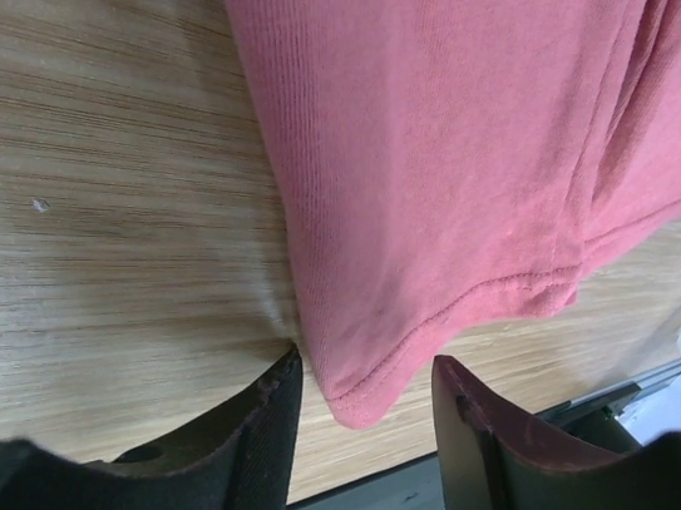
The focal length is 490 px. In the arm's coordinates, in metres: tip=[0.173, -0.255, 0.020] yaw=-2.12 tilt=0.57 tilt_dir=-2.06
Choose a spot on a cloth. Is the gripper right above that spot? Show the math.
Cloth: pixel (472, 153)
Spot straight below the gripper: (364, 357)
Error right in the picture ≈ 0.034 m
Error up in the picture ≈ 0.058 m
Picture right, in the arm's axes = (cos(yaw), sin(yaw)) = (cos(-2.12), sin(-2.12)) = (-0.522, -0.853)
Picture up, in the arm's axes = (-sin(yaw), cos(yaw)) = (0.853, -0.522)
Move = error right · picture right + error up · picture up = 0.034 · (-0.522, -0.853) + 0.058 · (0.853, -0.522) = (0.032, -0.059) m
New position = tip + move = (0.173, -0.255) + (0.032, -0.059) = (0.205, -0.314) m
Distance to move = √(0.032² + (-0.059)²) = 0.067 m
Lined up (within 0.02 m)? 0.067 ≥ 0.02, so no
